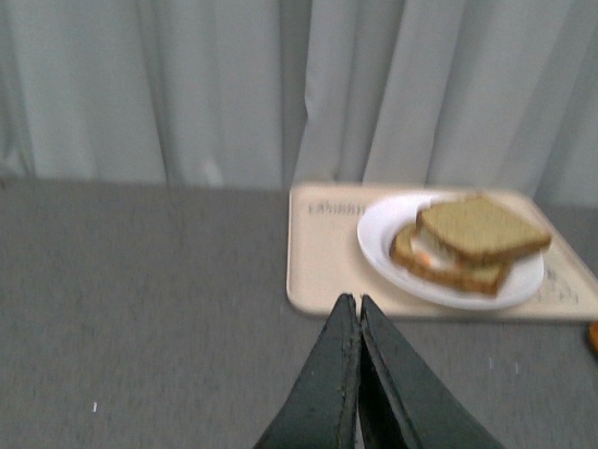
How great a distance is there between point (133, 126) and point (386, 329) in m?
0.636

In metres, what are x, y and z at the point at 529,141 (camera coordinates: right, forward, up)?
(0.351, 0.648, 0.127)

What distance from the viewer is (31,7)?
0.545 metres

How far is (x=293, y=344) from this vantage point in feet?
1.423

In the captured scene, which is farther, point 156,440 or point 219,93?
point 219,93

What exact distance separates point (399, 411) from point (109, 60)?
636mm

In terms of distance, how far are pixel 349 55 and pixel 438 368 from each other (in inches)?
15.43

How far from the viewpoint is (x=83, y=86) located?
1.987 feet

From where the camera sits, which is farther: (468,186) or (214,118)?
(468,186)

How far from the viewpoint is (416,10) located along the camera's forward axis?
51.6 centimetres

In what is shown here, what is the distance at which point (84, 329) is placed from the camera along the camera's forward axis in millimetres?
441

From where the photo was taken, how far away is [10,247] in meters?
0.548

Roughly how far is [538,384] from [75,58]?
0.671m

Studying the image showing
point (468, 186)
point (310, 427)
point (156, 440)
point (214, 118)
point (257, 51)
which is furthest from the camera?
point (468, 186)

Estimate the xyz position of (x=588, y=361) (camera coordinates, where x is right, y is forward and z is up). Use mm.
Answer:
(297, 435, -140)

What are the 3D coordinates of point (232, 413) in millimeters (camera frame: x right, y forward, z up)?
(-56, 371, -161)

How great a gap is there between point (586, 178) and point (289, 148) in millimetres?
482

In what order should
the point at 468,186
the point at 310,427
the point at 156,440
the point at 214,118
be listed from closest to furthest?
the point at 310,427, the point at 156,440, the point at 214,118, the point at 468,186

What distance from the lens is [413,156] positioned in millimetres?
651

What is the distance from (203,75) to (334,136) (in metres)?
0.202

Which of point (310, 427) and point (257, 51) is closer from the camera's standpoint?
point (310, 427)

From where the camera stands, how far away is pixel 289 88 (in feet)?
2.013

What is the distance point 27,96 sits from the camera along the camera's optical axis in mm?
611
